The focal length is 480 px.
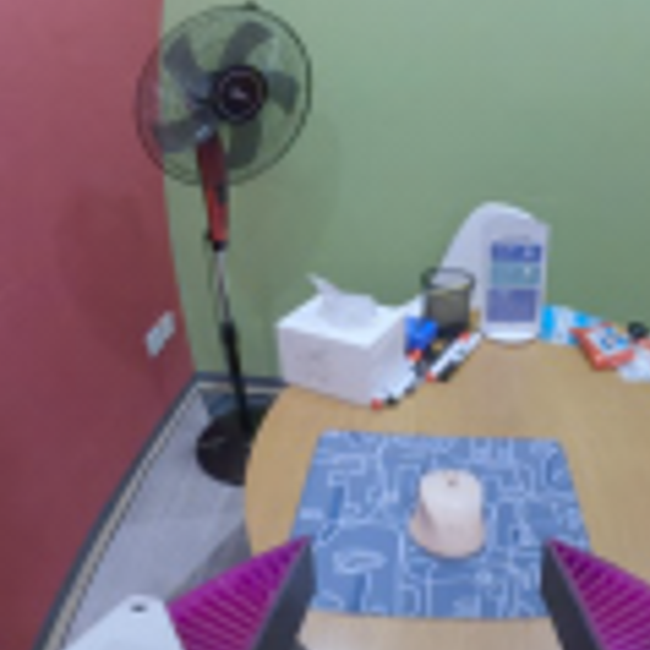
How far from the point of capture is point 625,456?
0.491 metres

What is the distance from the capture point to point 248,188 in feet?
5.160

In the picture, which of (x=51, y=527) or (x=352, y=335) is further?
(x=51, y=527)

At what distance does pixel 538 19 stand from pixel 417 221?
77.2cm

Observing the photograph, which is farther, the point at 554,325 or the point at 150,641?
the point at 554,325

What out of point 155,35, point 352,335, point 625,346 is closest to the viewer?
point 352,335

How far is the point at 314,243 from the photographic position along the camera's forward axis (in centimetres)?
161.6

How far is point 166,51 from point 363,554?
1.034m

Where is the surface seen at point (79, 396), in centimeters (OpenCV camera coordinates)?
(-74.0, 18.5, 126.6)

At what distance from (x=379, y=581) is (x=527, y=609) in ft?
0.447

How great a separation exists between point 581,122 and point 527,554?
52.22 inches

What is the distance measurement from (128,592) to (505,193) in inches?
65.22

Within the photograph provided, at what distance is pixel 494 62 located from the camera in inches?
47.57

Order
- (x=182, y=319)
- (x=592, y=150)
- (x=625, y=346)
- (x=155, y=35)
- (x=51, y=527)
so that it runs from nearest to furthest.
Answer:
(x=625, y=346) → (x=51, y=527) → (x=592, y=150) → (x=155, y=35) → (x=182, y=319)

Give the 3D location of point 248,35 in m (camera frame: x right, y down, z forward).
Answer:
(-0.216, -0.678, 0.964)

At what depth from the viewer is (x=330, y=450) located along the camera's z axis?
554mm

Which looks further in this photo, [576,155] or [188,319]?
[188,319]

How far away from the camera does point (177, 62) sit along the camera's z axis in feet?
2.998

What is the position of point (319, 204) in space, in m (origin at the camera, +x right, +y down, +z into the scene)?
(-0.029, -0.395, 1.548)

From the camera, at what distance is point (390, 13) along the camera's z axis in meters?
1.204

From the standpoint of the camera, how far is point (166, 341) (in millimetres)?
1775

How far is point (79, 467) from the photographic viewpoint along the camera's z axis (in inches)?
49.02

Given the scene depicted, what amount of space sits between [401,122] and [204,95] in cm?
64.8
